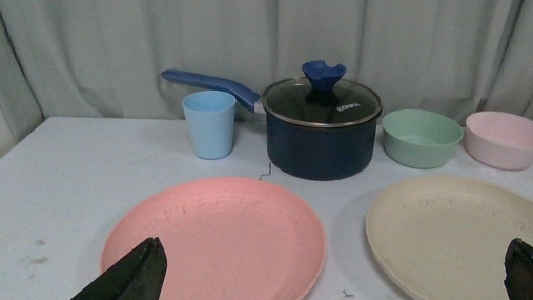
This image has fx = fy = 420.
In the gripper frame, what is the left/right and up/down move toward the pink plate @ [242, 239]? 5.9 cm to the left and 24.9 cm down
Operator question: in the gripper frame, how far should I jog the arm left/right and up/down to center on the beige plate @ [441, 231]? 17.0 cm to the right and 25.2 cm down
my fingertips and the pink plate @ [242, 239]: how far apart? 38.2 cm
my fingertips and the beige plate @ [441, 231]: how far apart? 42.6 cm
